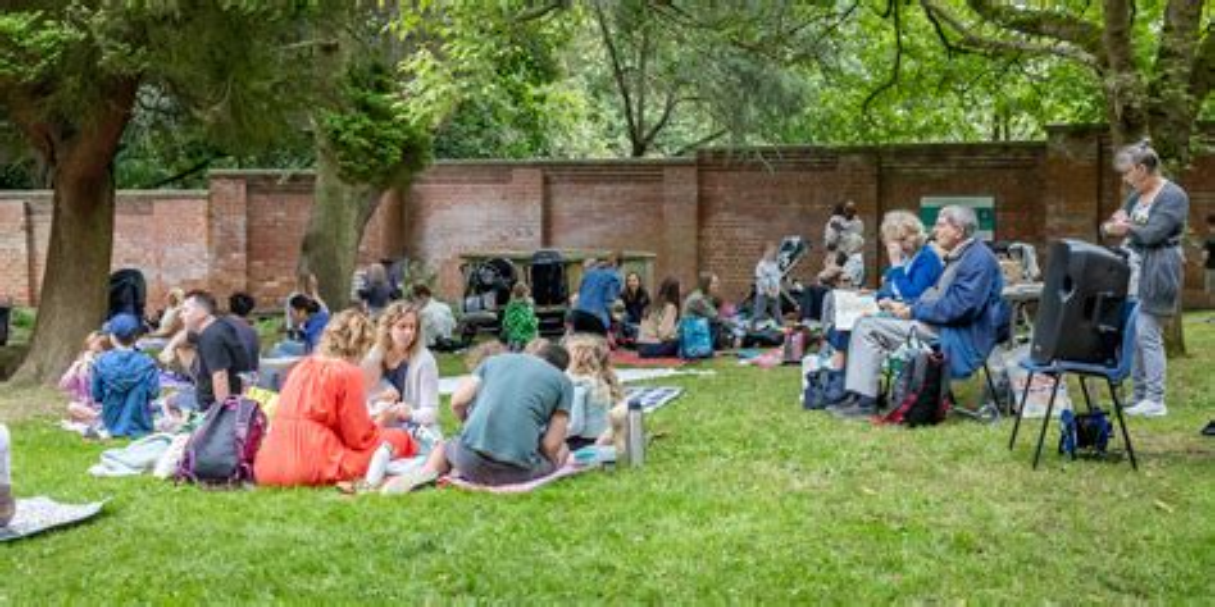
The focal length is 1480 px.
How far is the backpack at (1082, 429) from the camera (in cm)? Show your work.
Endpoints: (1060, 432), (1112, 432)
Actual size ≈ 30.2 cm
Size in pixels = 1112 - 1060 = 52 px
Distance from the camera = focal length * actual size / size in pixels = 1480 * 30.2 / 52 = 859.5 cm
